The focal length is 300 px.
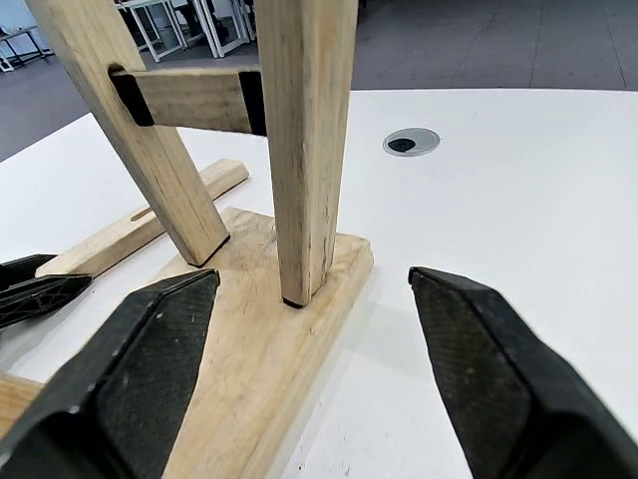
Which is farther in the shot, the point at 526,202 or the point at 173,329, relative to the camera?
the point at 526,202

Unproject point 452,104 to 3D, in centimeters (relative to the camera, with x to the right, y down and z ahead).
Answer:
(16.6, -18.8, 37.3)

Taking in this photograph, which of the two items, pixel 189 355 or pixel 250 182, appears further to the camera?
pixel 250 182

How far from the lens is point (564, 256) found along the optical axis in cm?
20.5

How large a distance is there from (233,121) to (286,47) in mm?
51

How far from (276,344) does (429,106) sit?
35.8 cm

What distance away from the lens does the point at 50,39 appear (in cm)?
12.9

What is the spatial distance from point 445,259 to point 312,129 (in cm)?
15.3

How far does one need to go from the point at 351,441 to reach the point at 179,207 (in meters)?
0.17

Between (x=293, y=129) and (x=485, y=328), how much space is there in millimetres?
86

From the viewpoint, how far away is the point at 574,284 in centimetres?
19.1

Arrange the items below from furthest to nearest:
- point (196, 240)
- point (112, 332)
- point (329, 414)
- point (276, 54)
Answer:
point (196, 240) > point (329, 414) > point (276, 54) > point (112, 332)

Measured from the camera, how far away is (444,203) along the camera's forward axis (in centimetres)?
26.2

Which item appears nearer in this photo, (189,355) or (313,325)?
(189,355)

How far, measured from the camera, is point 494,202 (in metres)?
0.25

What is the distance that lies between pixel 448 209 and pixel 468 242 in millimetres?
42

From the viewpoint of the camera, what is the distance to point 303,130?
0.346 feet

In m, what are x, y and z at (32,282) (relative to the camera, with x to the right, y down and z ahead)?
(-0.228, 0.020, 0.241)

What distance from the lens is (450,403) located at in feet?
0.25

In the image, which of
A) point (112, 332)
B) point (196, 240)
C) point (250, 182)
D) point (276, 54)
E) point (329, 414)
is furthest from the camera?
point (250, 182)

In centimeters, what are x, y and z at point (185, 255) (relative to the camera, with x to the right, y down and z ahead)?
(-9.6, -0.1, 22.2)

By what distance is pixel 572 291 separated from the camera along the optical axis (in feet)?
0.62

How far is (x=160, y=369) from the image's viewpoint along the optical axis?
0.07m
